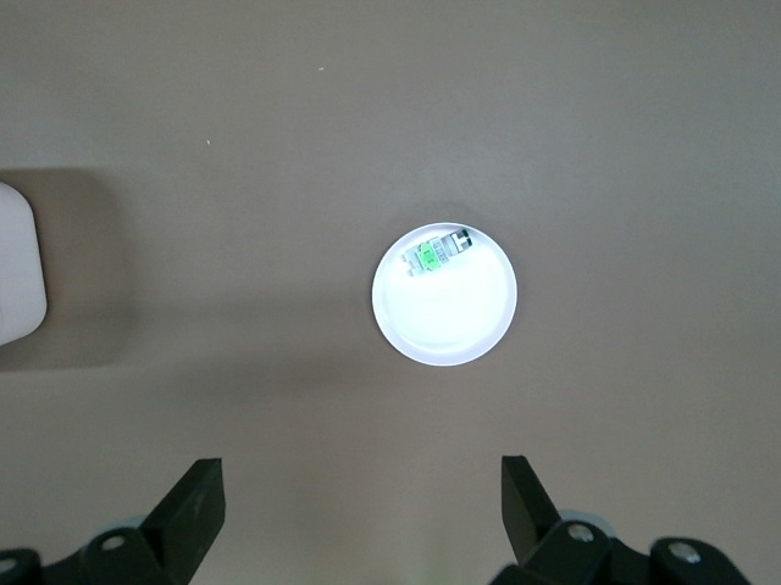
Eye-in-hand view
Input: Could you tell me the width of the plate at (443, 316)?
Output: 185mm
Input: How much distance separates the camera from the plate at (443, 316)?
Output: 618mm
